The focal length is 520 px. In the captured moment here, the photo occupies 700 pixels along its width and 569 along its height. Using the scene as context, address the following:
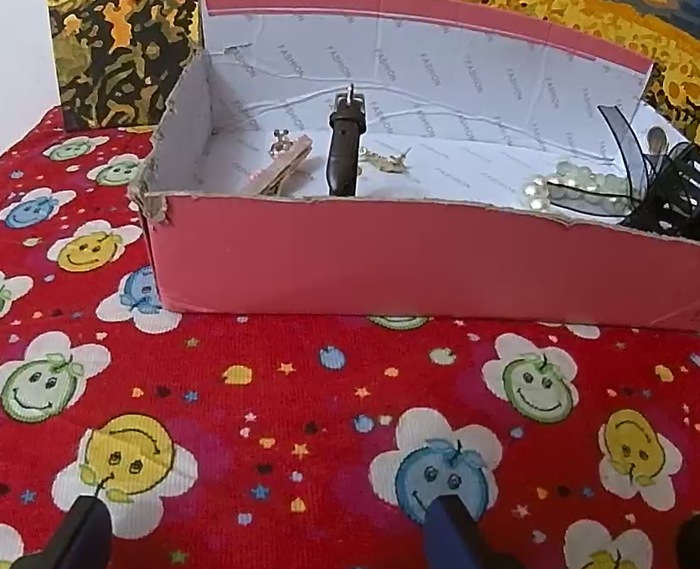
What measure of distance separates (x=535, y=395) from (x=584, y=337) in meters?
0.04

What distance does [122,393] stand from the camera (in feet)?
0.47

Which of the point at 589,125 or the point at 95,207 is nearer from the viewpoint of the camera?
the point at 95,207

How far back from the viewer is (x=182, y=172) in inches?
8.16

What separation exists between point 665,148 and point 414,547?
29.4cm

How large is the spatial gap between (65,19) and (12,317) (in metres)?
0.22

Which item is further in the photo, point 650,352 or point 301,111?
point 301,111

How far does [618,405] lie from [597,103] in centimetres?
21.9

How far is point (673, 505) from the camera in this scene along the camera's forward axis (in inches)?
5.20

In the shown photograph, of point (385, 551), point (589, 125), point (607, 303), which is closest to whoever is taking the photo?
point (385, 551)

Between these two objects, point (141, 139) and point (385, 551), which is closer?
point (385, 551)

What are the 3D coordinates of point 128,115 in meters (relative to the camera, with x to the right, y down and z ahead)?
(-0.138, -0.117, 0.303)

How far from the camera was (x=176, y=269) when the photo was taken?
0.516 ft

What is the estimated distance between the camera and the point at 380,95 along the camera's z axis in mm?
293

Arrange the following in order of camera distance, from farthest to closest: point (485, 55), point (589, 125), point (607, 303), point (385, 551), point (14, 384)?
point (589, 125)
point (485, 55)
point (607, 303)
point (14, 384)
point (385, 551)

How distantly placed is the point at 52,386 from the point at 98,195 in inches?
4.88

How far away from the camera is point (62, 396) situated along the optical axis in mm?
137

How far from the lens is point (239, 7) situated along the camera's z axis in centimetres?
24.3

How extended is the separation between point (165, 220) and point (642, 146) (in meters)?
0.30

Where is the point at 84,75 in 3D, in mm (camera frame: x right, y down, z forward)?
(-162, -144, 283)

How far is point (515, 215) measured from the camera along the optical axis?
0.15 m

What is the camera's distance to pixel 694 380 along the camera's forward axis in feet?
0.58

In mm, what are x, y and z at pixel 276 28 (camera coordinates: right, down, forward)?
(-34, -142, 255)
